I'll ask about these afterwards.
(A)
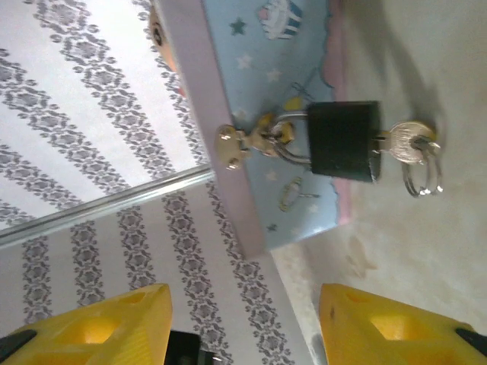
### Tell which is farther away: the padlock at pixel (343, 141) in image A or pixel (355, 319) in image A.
the padlock at pixel (343, 141) in image A

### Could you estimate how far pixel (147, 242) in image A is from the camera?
82.4 centimeters

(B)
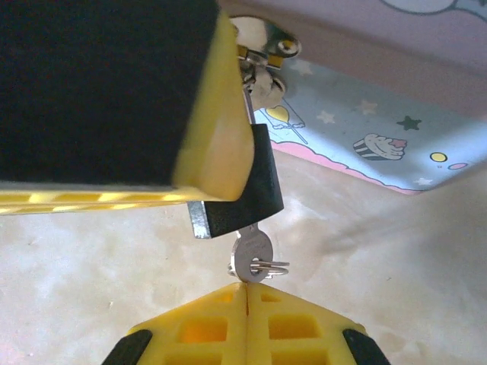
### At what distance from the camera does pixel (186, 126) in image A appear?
70.3 centimeters

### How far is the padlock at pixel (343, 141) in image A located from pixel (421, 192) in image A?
3.8 centimeters

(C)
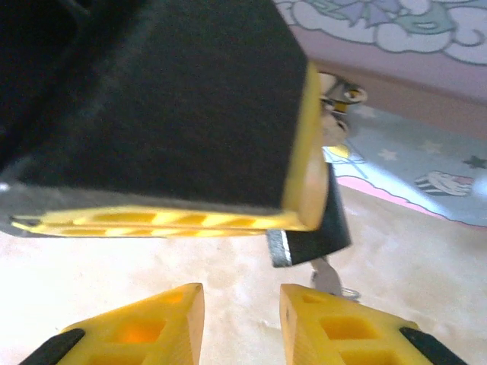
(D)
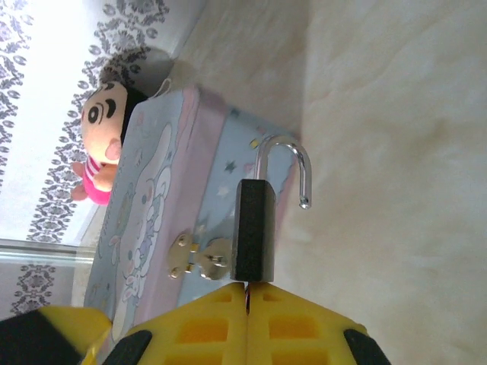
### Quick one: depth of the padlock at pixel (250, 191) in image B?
8.0 centimeters

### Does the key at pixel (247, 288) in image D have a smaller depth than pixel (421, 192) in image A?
yes

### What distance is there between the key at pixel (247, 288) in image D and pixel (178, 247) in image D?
7.1 centimeters

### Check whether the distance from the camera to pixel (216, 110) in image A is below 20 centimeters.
yes

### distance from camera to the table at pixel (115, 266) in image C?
14.1 centimeters

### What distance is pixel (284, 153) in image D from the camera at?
18.2 centimeters

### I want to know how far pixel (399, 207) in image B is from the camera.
13.1 centimeters

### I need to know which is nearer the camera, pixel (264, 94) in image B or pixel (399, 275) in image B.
pixel (264, 94) in image B

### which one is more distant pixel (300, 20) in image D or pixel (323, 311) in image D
pixel (300, 20) in image D

